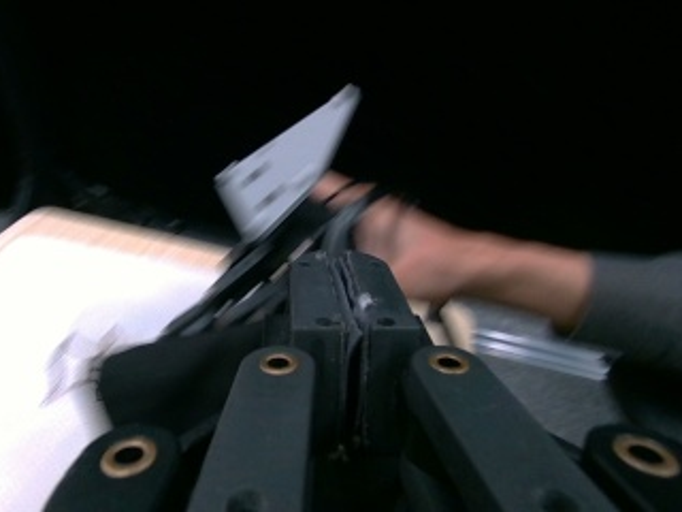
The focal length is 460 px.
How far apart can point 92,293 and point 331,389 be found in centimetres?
48.6

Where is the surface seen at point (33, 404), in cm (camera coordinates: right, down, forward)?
(-26.7, 12.9, 37.7)

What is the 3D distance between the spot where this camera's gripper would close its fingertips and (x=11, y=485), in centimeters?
36.1

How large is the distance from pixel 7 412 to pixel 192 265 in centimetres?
23.5

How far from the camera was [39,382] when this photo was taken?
393mm

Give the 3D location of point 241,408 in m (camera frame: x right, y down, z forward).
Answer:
(-0.013, 0.021, 0.062)

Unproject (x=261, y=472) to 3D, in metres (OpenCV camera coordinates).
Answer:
(-0.009, 0.024, 0.051)

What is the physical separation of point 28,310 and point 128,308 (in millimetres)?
103

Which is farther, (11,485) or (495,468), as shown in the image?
(11,485)

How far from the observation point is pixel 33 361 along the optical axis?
0.409 metres

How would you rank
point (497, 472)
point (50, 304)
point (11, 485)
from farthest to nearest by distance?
point (50, 304), point (11, 485), point (497, 472)

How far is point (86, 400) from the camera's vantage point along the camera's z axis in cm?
38.7

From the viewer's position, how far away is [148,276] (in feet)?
1.685

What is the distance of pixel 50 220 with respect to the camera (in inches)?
22.40

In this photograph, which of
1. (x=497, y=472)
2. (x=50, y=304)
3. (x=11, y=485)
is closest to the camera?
(x=497, y=472)

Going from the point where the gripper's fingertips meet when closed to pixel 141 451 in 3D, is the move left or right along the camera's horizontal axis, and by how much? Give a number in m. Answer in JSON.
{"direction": "left", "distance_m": 0.025}

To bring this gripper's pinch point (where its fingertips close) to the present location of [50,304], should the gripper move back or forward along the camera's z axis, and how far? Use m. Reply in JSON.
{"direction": "forward", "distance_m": 0.351}

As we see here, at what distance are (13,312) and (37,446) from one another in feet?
0.558

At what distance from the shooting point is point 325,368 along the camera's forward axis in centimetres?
8.1

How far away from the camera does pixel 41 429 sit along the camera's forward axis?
0.360 metres

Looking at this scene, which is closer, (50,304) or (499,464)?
(499,464)

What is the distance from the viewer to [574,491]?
5.0 cm

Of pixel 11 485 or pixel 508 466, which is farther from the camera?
pixel 11 485

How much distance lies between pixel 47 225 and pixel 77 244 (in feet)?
0.205

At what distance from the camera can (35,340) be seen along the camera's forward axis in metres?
0.428

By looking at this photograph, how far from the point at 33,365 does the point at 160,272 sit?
16.3cm

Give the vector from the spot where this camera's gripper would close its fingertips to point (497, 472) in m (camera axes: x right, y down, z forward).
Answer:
(0.018, 0.016, -0.062)
